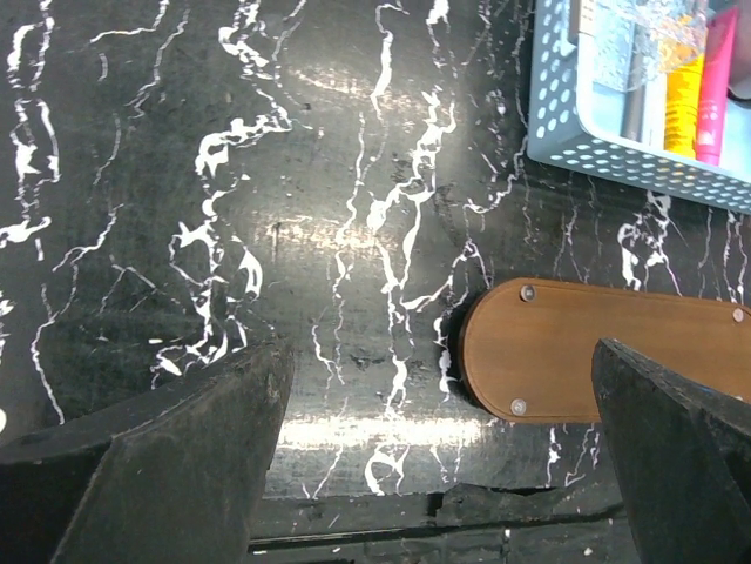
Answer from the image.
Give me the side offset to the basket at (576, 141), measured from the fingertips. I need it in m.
right by 0.088 meters

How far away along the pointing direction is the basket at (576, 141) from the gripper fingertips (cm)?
20.9 centimeters

